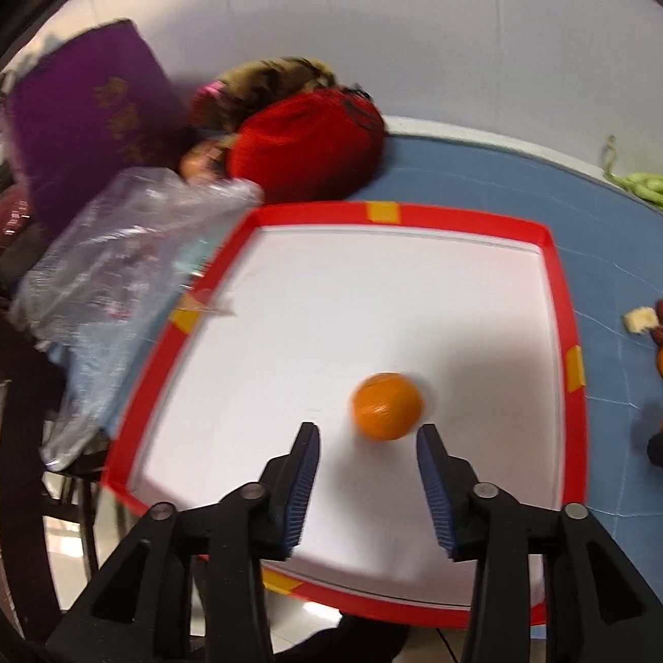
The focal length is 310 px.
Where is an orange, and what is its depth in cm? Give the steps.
Position in the image: (387, 404)
Endpoints: (362, 432), (409, 380)
Span in pixels = √((409 − 362)² + (432 − 380)²) = 70 px
True span ≈ 3.5 cm
Distance = focal length × true span / span in pixels = 310 × 3.5 / 70 = 15.5 cm
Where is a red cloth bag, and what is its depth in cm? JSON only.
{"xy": [316, 146], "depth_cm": 24.3}
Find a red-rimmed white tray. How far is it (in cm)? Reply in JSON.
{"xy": [333, 293], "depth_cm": 22.5}
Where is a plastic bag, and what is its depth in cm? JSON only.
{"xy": [134, 245], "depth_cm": 22.5}
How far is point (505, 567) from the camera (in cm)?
4.9
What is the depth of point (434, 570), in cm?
12.7
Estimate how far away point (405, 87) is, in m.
0.32
